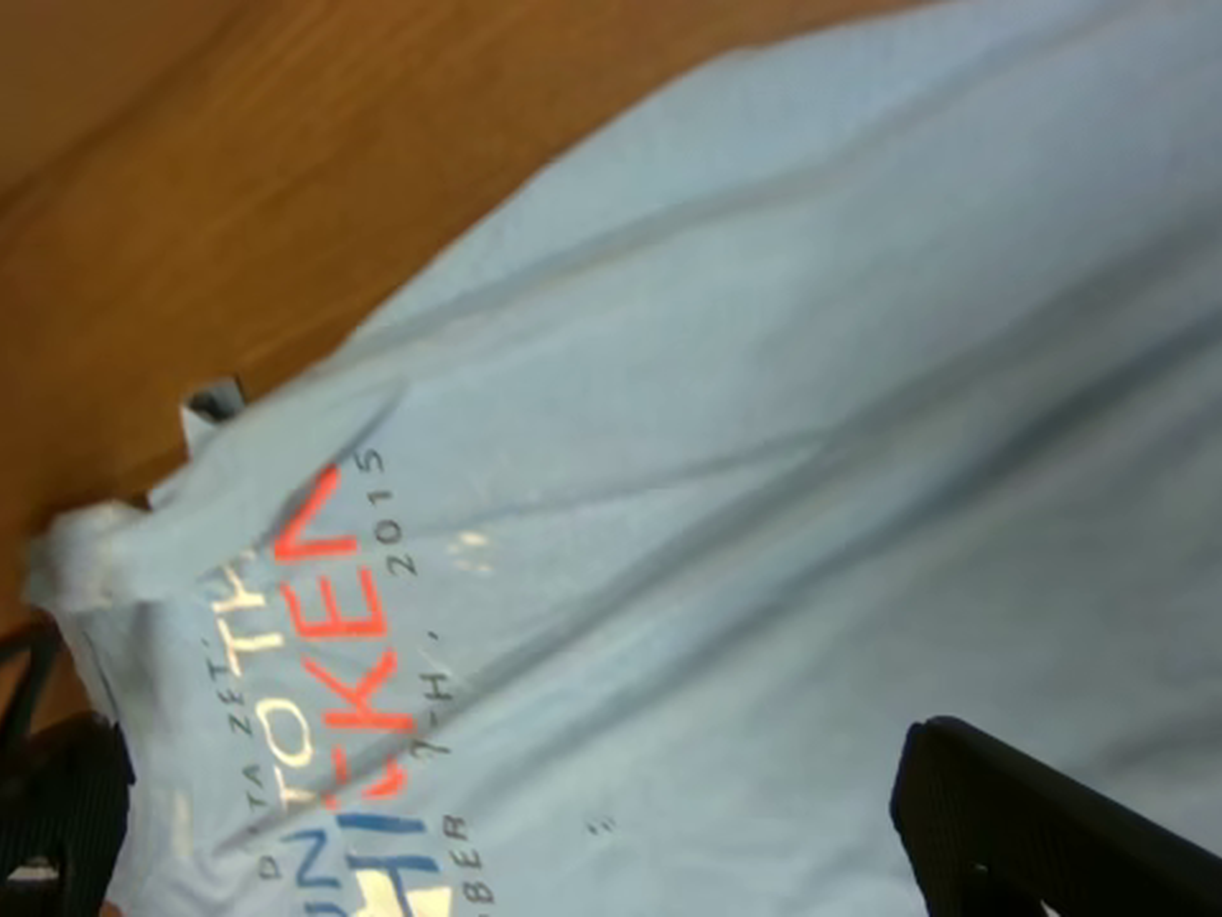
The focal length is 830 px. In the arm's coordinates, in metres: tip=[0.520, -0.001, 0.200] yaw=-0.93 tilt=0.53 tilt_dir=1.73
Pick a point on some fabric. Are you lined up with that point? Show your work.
Fabric: at (815, 449)
Spot straight below the gripper: (803, 457)
Offset right in the picture ≈ 0.004 m
Offset up in the picture ≈ 0.003 m
Picture right, in the arm's axes = (cos(yaw), sin(yaw)) = (cos(-0.93), sin(-0.93)) = (0.598, -0.802)
Picture up, in the arm's axes = (-sin(yaw), cos(yaw)) = (0.802, 0.598)
Move = offset right × picture right + offset up × picture up = 0.004 × (0.598, -0.802) + 0.003 × (0.802, 0.598) = (0.005, -0.001) m
Goal = tip + move = (0.520, -0.001) + (0.005, -0.001) = (0.525, -0.002) m
Length of the move = √(0.005² + (-0.001)²) = 0.005 m
Lined up (within 0.02 m)? 0.005 < 0.02, so yes
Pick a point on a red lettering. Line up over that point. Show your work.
Red lettering: at (296, 548)
Spot straight below the gripper: (803, 457)
Offset right in the picture ≈ -0.228 m
Offset up in the picture ≈ -0.066 m
Picture right, in the arm's axes = (cos(yaw), sin(yaw)) = (cos(-0.93), sin(-0.93)) = (0.598, -0.802)
Picture up, in the arm's axes = (-sin(yaw), cos(yaw)) = (0.802, 0.598)
Move = offset right × picture right + offset up × picture up = -0.228 × (0.598, -0.802) + (-0.066) × (0.802, 0.598) = (-0.189, 0.143) m
Goal = tip + move = (0.520, -0.001) + (-0.189, 0.143) = (0.331, 0.142) m
Length of the move = √((-0.189)² + 0.143²) = 0.237 m
Lined up already (within 0.02 m)? 0.237 ≥ 0.02, so no
